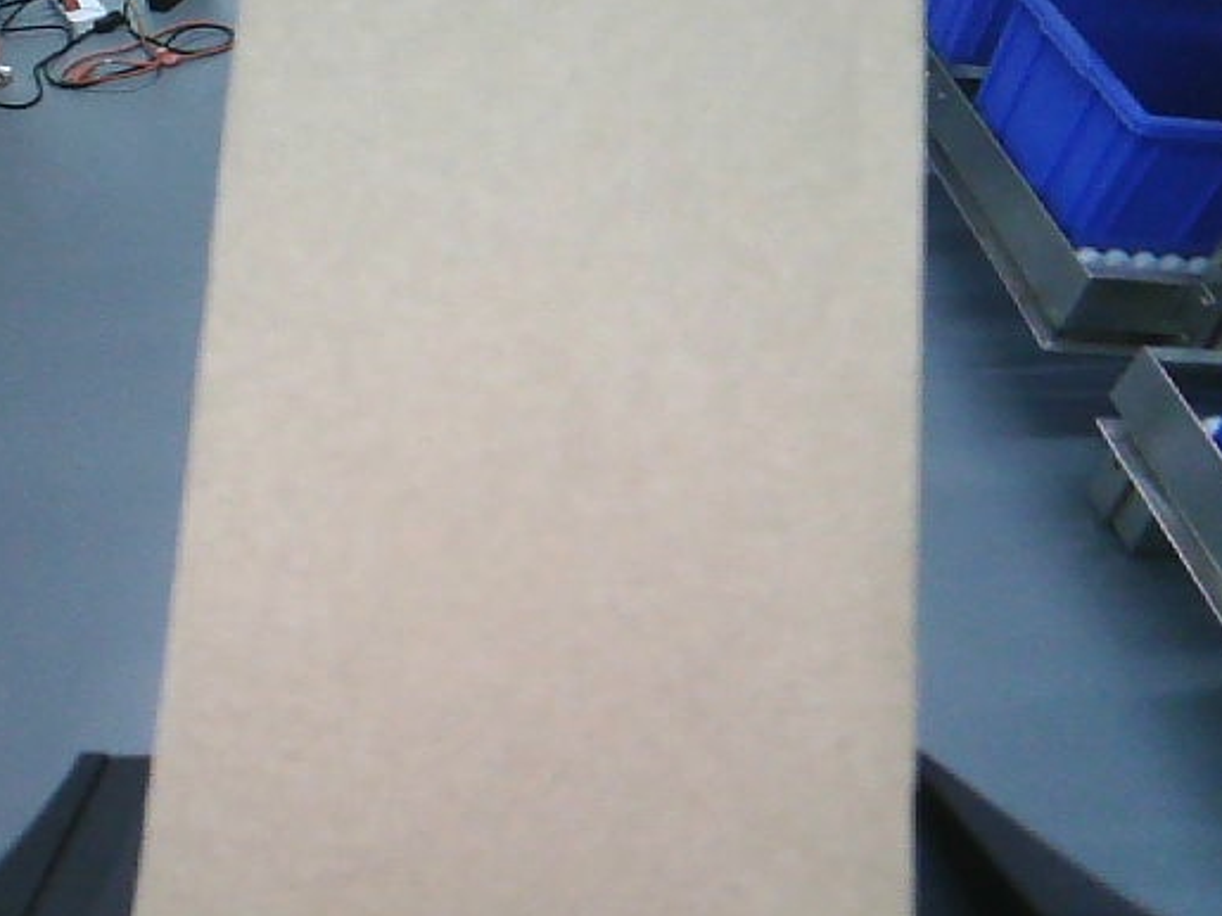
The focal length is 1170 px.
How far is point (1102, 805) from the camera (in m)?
1.208
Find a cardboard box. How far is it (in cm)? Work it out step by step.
Location: (527, 549)
Endpoints: (181, 541), (914, 551)
Apparent span = sqrt((914 - 181)^2 + (551 - 541)^2) = 733 px
Physical span: about 4.9 cm
Distance = focal length * physical span / apparent span = 1170 * 4.9 / 733 = 7.8 cm
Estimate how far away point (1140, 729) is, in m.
1.285
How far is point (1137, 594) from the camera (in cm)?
146.2
